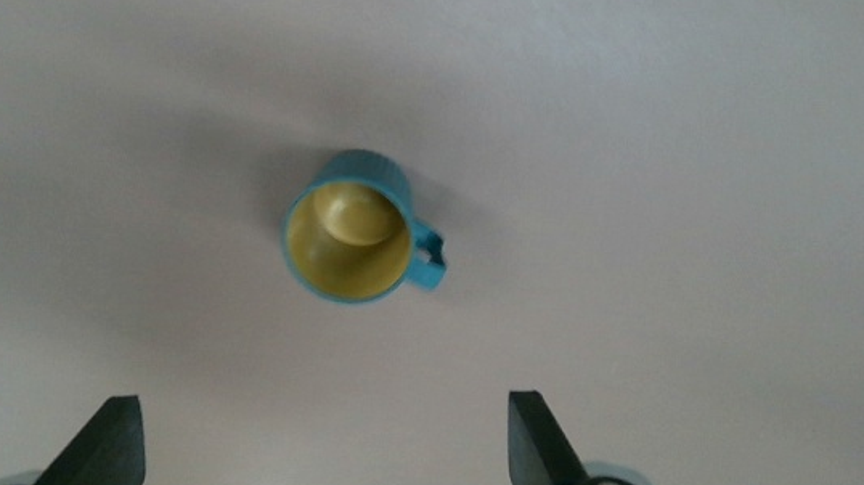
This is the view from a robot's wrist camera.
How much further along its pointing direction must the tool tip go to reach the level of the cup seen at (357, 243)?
around 12.2 in
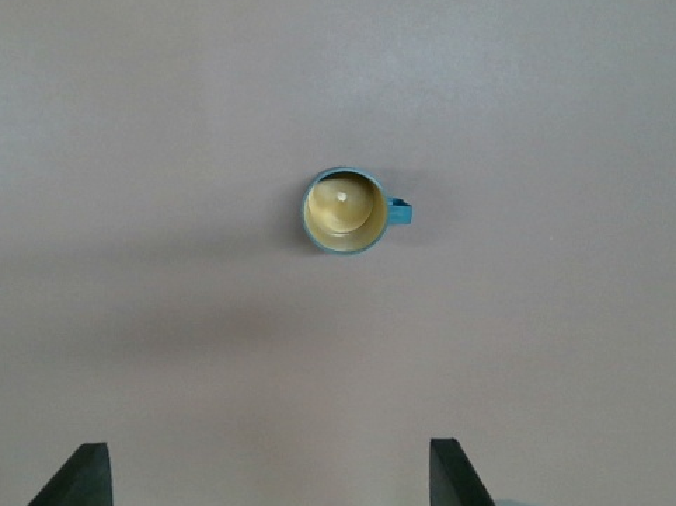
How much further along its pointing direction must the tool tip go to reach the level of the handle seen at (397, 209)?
around 15.9 in
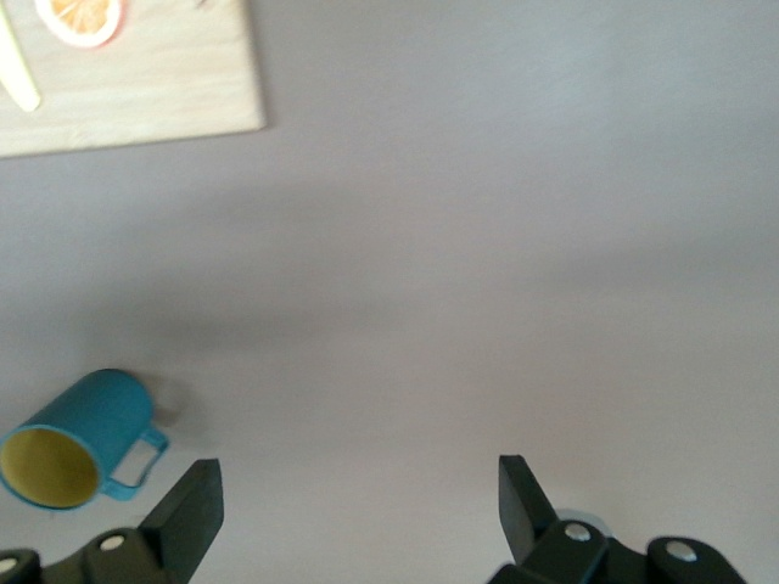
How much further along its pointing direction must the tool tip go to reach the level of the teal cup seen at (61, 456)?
around 9.1 in
